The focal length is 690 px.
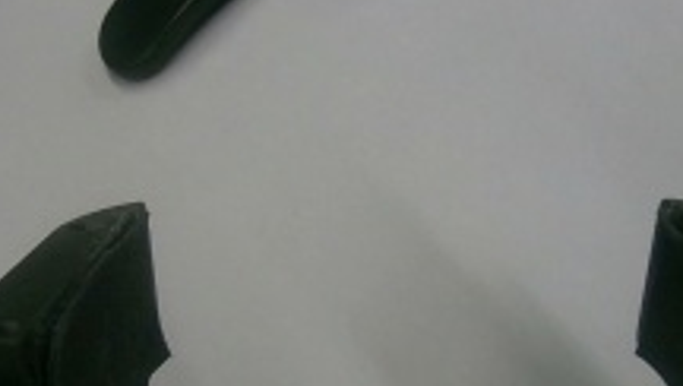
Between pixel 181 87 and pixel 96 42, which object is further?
pixel 96 42

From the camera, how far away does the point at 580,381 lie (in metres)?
0.129

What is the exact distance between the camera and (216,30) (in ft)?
0.680

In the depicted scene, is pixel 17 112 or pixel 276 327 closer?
pixel 276 327

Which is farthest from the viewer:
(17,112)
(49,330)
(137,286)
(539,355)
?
(17,112)

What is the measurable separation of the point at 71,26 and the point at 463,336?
0.164 metres

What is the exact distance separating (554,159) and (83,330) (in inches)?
4.45

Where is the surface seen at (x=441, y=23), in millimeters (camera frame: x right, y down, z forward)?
(26, -44, 185)

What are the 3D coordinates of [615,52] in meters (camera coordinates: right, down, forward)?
(0.065, -0.033, 0.166)

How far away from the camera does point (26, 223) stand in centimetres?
18.8

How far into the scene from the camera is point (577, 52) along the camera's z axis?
169 mm

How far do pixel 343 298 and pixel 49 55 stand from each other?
13.5 cm

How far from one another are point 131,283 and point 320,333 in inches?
2.51

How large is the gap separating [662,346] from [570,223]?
0.056 meters

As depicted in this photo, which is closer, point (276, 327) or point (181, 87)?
point (276, 327)

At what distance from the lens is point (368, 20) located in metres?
0.193

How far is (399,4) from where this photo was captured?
0.193 m

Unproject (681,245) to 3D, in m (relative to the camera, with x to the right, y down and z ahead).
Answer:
(0.044, 0.007, 0.088)

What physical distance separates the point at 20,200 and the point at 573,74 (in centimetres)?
15.1

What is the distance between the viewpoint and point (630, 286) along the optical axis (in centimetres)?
13.6

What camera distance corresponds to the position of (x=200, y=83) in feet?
0.647

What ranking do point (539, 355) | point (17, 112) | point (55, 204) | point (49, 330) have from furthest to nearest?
point (17, 112)
point (55, 204)
point (539, 355)
point (49, 330)

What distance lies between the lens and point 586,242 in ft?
0.469
